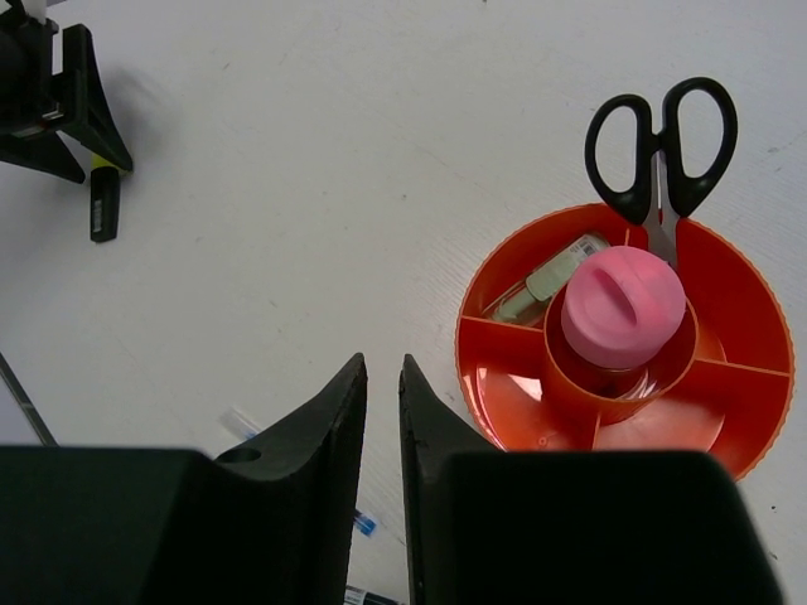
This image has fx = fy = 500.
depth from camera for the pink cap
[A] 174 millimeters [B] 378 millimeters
[A]

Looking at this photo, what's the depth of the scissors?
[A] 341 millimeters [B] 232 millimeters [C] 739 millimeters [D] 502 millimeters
[B]

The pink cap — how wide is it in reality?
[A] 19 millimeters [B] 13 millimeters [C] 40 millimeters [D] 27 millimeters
[C]

